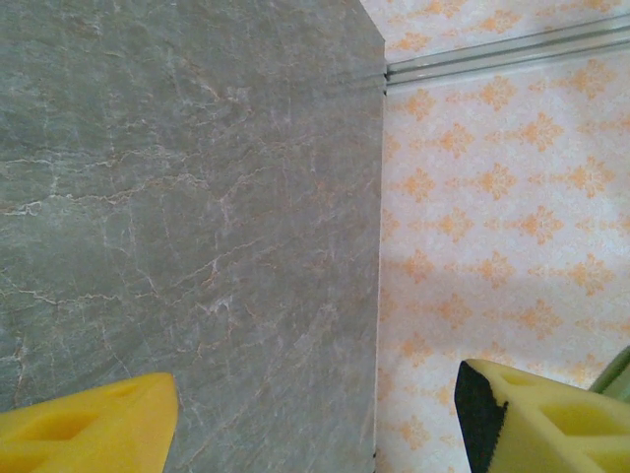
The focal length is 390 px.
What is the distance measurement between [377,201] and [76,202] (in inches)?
17.67

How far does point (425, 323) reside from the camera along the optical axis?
0.651 m

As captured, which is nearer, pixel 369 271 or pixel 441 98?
pixel 369 271

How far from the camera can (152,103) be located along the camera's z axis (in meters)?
0.223

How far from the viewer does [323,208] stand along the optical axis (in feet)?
1.380

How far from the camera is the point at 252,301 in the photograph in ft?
1.019

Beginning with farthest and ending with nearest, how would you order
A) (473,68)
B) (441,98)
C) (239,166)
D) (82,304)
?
(441,98)
(473,68)
(239,166)
(82,304)

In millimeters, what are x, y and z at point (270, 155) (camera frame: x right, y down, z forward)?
(-34, -70, 330)

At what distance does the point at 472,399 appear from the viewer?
0.086 meters

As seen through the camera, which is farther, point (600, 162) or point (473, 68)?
point (473, 68)

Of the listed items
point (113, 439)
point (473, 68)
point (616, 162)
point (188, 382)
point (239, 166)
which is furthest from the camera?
point (473, 68)

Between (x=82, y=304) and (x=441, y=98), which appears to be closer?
(x=82, y=304)

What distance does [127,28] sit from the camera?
208 millimetres

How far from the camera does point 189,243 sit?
25.1cm

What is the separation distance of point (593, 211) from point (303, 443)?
503 millimetres

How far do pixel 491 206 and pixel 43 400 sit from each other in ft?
2.006

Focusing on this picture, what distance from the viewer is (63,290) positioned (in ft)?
0.593

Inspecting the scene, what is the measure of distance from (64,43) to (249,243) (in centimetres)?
17.3

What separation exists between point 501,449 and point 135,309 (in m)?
0.196

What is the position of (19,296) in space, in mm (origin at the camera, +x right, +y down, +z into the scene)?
(-125, 25, 165)

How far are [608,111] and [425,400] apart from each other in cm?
51.5

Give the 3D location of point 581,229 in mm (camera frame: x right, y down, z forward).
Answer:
(390, -12, 552)

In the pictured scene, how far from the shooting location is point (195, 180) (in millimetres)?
255
